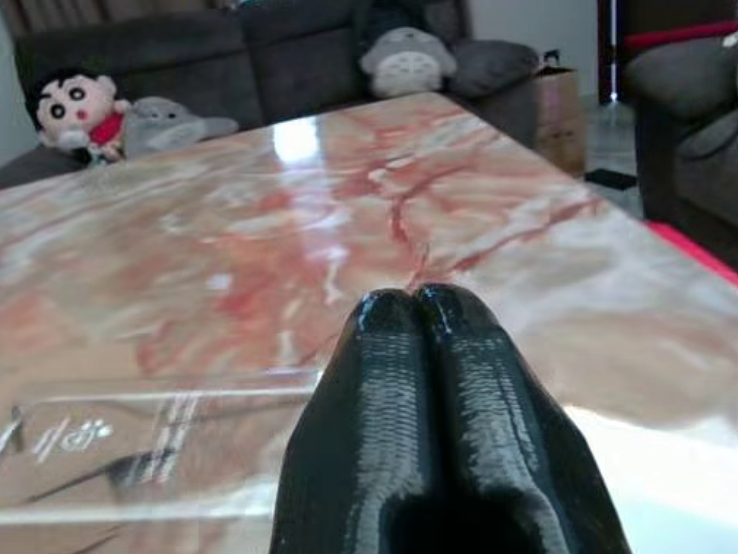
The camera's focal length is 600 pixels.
Of point <421, 200> and point <656, 436>, nearest the camera position is point <656, 436>.
The camera is separated from point <672, 353> by 0.29 meters.
In this image, the depth of point <713, 500> is roughly 0.21 meters.
